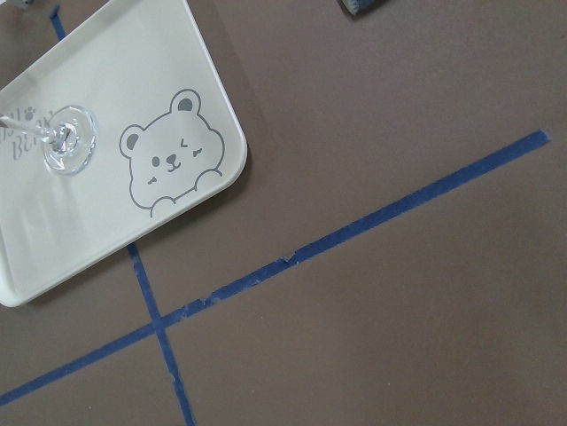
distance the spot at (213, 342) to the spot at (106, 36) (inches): 12
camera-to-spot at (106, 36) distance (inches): 16
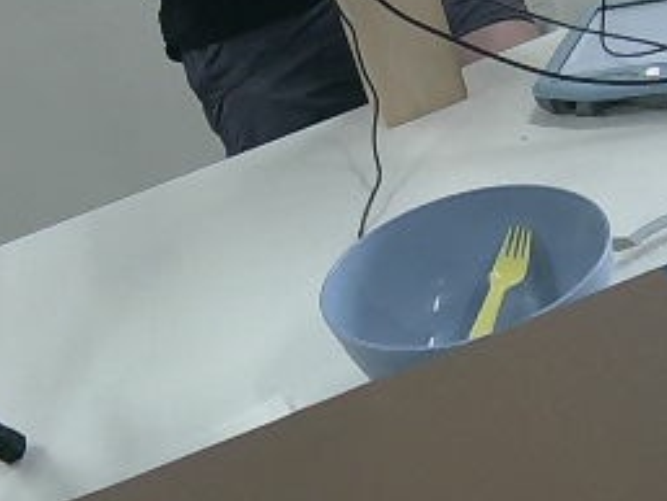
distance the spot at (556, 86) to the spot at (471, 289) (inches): 15
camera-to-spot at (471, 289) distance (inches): 33
